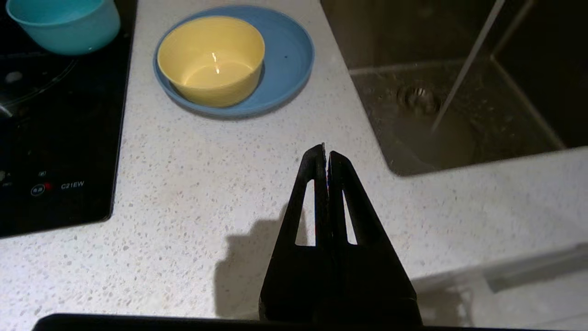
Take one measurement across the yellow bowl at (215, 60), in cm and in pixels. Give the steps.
Physical span ≈ 12.2 cm
Edge pixels: (159, 48), (260, 70)
Apparent span = √((260 − 159)² + (70 − 48)²) = 103 px
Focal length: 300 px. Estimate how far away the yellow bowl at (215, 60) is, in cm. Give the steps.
Distance from the camera = focal length × physical span ÷ apparent span = 300 × 12.2 ÷ 103 = 35.5 cm
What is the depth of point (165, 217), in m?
0.28
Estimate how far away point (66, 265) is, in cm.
25.8
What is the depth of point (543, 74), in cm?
61.5
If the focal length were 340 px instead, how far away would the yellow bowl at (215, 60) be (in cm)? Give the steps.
Distance from the camera = focal length × physical span ÷ apparent span = 340 × 12.2 ÷ 103 = 40.3 cm
